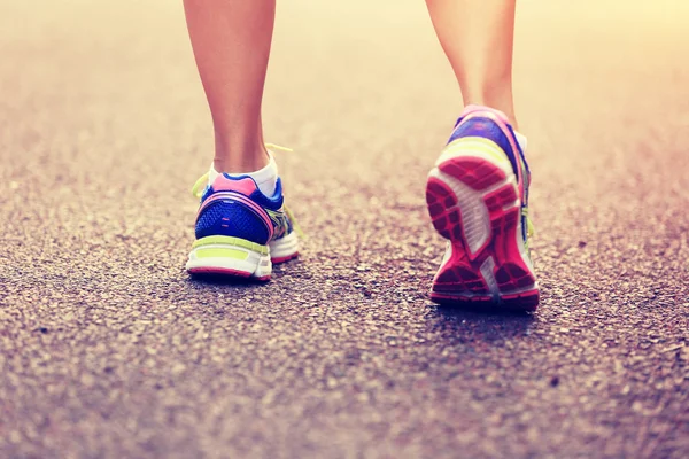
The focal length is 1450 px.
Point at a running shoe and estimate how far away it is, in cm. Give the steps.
Location: (484, 216)
Endpoints: (477, 106), (488, 303)
Size in pixels = √((488 - 477)² + (303 - 106)²) = 197 px
Actual size ≈ 18.4 cm
Depth = focal length × actual size / size in pixels = 1450 × 18.4 / 197 = 135.4 cm
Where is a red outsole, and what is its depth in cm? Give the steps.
Location: (495, 246)
Endpoints: (461, 157), (495, 304)
Size in pixels = √((495 - 461)² + (304 - 157)²) = 151 px
Actual size ≈ 14.2 cm
Depth = focal length × actual size / size in pixels = 1450 × 14.2 / 151 = 136.4 cm
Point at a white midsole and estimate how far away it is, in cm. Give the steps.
Location: (233, 264)
Endpoints: (190, 257), (271, 265)
Size in pixels = √((271 - 190)² + (265 - 257)²) = 81 px
Actual size ≈ 8.4 cm
Depth = focal length × actual size / size in pixels = 1450 × 8.4 / 81 = 150.4 cm
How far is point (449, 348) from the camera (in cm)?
132.5
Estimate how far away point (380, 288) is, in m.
1.504
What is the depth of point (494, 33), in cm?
143.6
